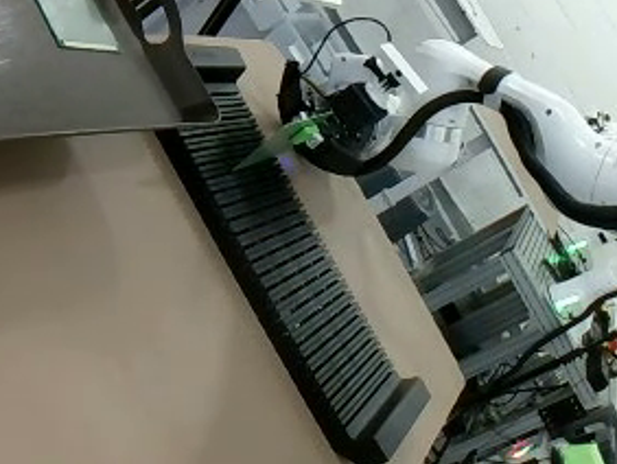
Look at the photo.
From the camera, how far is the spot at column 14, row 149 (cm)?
Looks like 60 cm.
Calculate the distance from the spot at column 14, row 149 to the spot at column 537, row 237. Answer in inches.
Somewhere around 97 in.
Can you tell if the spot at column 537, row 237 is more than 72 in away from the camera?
yes
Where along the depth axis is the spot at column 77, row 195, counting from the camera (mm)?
That's 639 mm.
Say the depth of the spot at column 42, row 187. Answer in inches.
Maybe 24 in.
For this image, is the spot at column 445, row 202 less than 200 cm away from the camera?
no
